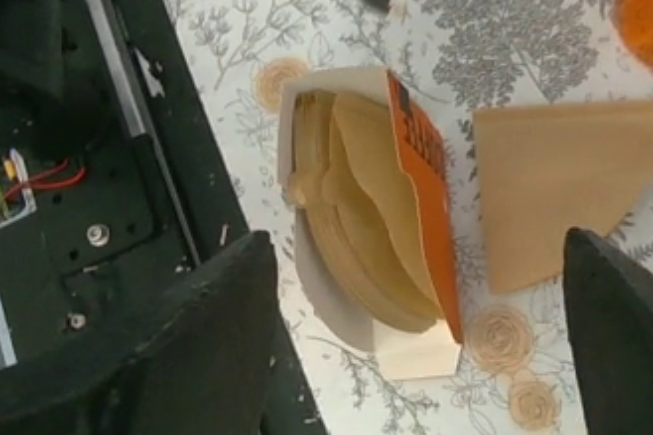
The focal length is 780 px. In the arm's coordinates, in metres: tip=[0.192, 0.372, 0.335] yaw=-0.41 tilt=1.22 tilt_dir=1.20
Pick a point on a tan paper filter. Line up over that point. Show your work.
Tan paper filter: pixel (560, 165)
Where the gripper would land: (486, 372)
Error right in the image ≈ 0.050 m
Error up in the image ≈ 0.121 m
Image right, in the arm's axes = (cos(yaw), sin(yaw)) = (cos(-0.41), sin(-0.41)) = (0.917, -0.399)
Image up, in the arm's axes = (-sin(yaw), cos(yaw)) = (0.399, 0.917)
Move = error right × image right + error up × image up = 0.050 × (0.917, -0.399) + 0.121 × (0.399, 0.917) = (0.094, 0.091) m
Goal = tip + move = (0.192, 0.372) + (0.094, 0.091) = (0.286, 0.463) m
Distance to move = √(0.094² + 0.091²) = 0.131 m
Already lined up (within 0.02 m)? 0.131 ≥ 0.02, so no
